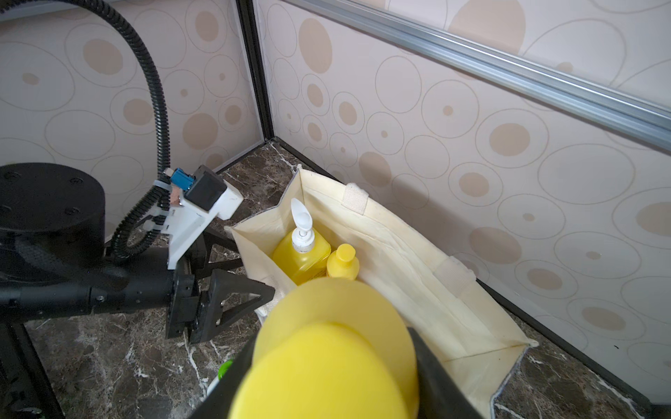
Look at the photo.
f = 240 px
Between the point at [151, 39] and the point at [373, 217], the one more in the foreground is the point at [373, 217].
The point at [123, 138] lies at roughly 21.5 inches from the camera.
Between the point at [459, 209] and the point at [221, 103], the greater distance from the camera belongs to the point at [221, 103].
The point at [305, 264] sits 14.2 inches from the camera.
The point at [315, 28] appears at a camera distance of 20.4 inches.
